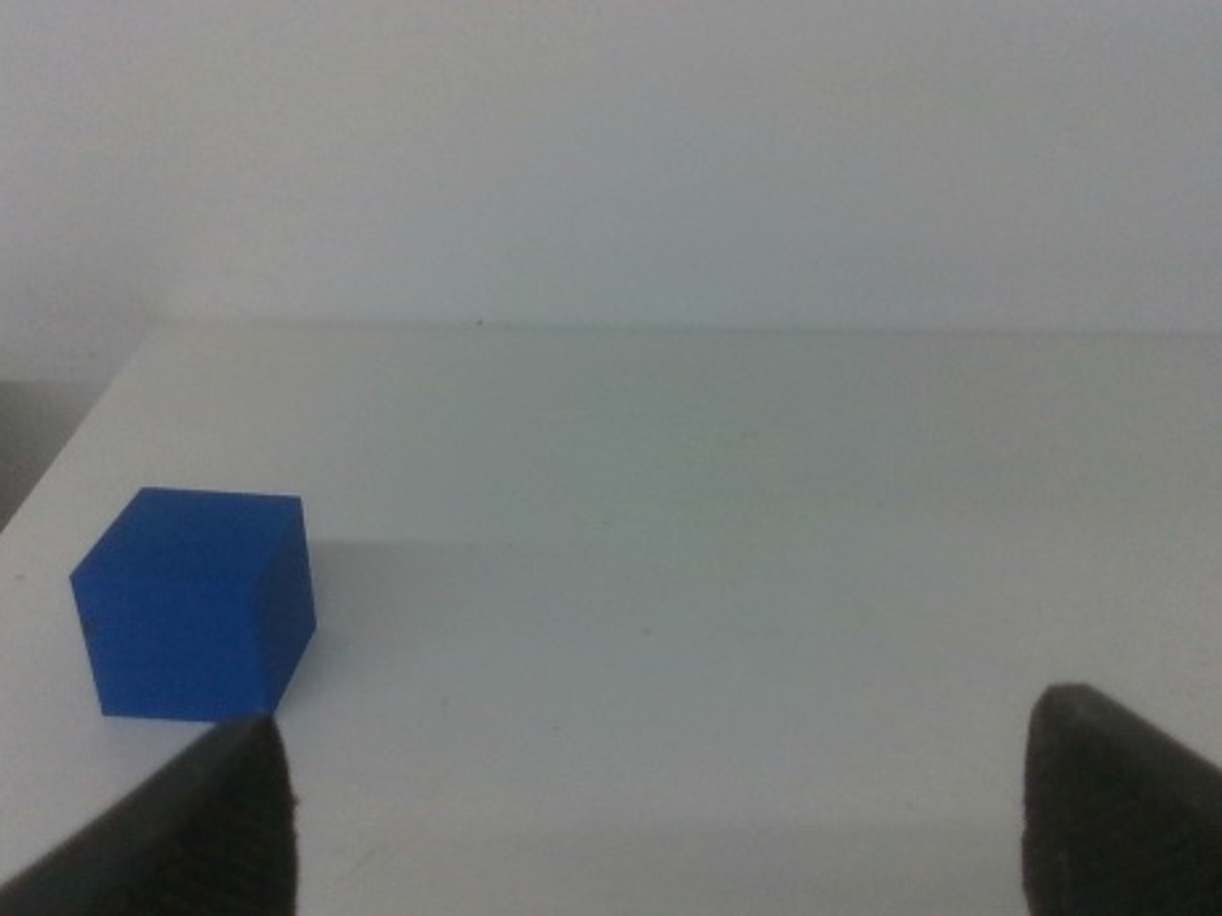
Could you tell me the width of the blue cube?
[1] 7.1cm [2] 1.5cm [3] 2.5cm [4] 4.2cm
Answer:
1
From this vantage point, how far off is the blue cube?
[1] 48.2cm [2] 94.7cm [3] 67.6cm [4] 34.4cm
Answer:
4
